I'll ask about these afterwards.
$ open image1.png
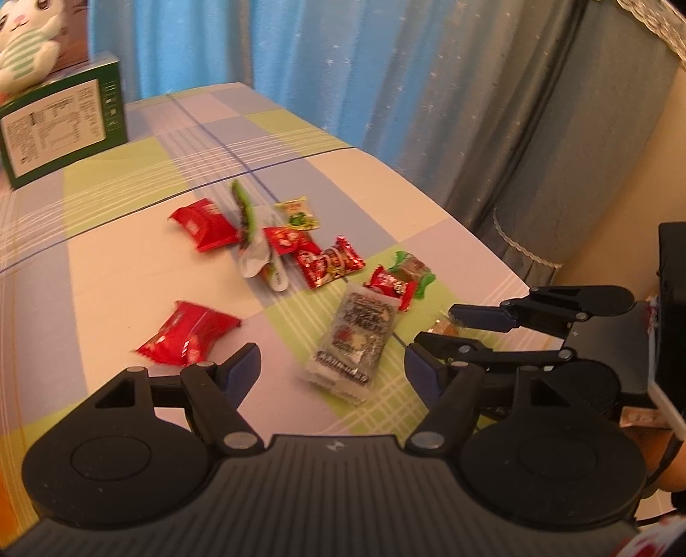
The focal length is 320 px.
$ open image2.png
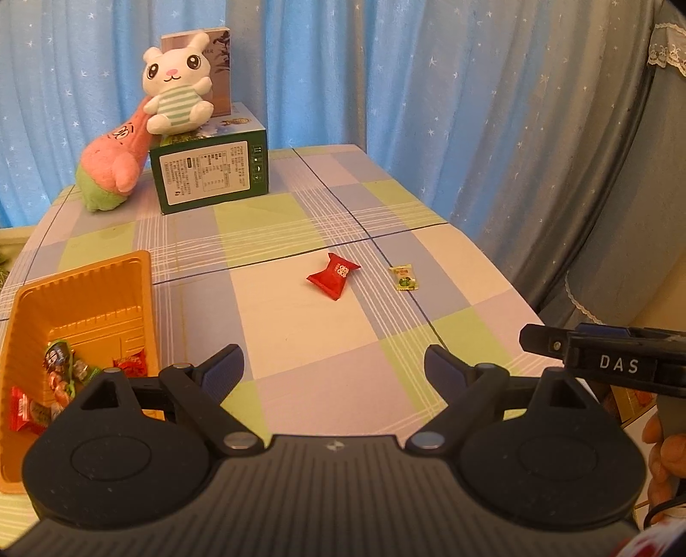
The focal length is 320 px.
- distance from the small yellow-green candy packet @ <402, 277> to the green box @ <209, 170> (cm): 35.9
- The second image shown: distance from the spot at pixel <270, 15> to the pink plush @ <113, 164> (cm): 49.2
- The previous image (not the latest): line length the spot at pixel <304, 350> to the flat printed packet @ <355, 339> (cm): 3.8
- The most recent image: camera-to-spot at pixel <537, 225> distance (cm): 100.0
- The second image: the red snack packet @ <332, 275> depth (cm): 40.8
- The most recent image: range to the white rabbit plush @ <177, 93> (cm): 41.9
